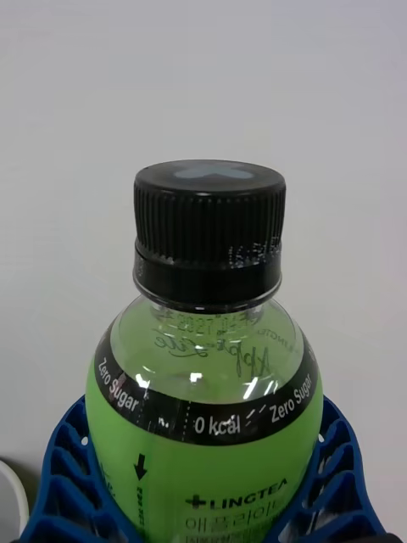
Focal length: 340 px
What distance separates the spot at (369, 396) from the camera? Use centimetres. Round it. 25
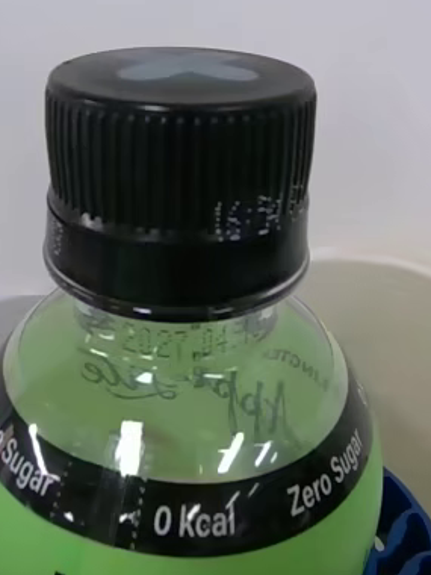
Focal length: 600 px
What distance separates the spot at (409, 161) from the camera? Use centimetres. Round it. 34
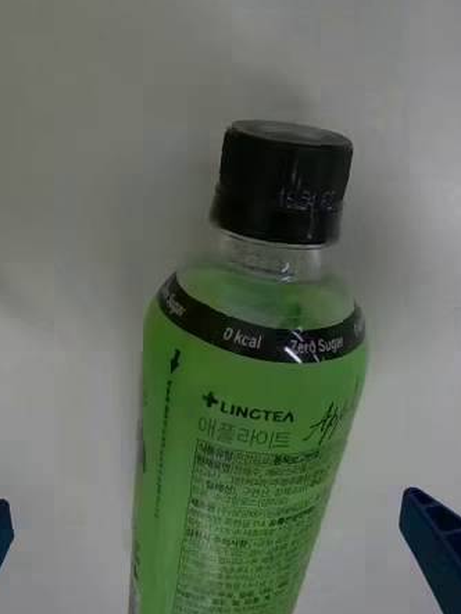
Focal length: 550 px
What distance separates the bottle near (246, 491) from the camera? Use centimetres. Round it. 14
